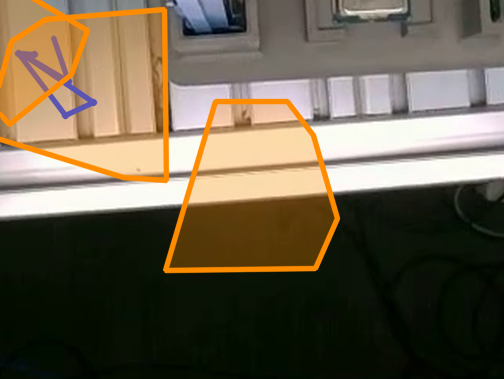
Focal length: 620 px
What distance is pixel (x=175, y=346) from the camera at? about 46.6 inches
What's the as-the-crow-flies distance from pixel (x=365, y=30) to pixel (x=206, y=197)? about 4.5 inches
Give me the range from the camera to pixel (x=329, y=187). about 12.4 inches
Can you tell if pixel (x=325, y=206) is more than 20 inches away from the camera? yes
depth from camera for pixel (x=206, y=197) about 12.4 inches
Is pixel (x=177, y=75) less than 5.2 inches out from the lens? no
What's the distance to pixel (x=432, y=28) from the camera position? about 11.4 inches
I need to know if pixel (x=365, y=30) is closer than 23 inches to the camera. yes
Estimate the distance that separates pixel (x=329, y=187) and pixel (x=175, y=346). about 36.8 inches
